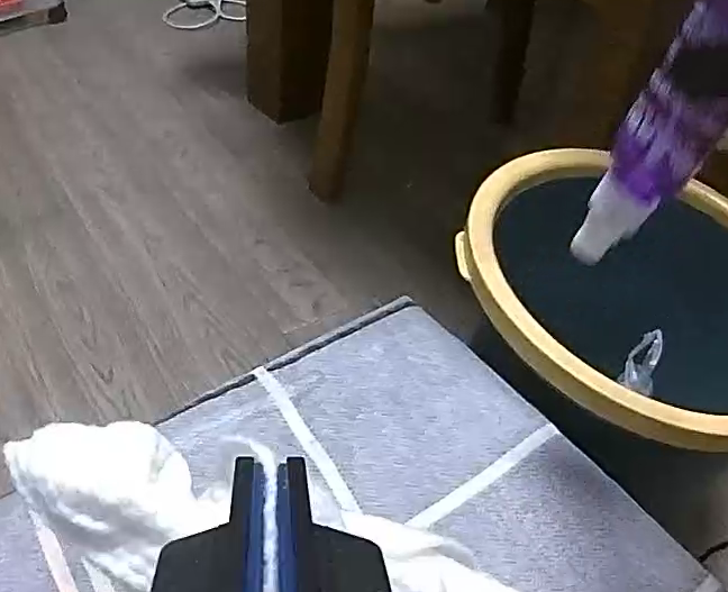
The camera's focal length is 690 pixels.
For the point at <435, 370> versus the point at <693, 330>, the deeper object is the point at <693, 330>.
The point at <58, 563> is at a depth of 26.2 centimetres.
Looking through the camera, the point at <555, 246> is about 52.8 centimetres away.
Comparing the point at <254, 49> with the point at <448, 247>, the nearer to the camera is the point at <448, 247>.
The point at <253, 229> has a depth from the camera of 81.0 centimetres.
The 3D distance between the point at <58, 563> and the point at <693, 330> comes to 48.6 centimetres.
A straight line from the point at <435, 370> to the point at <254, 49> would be 75.0 centimetres long.
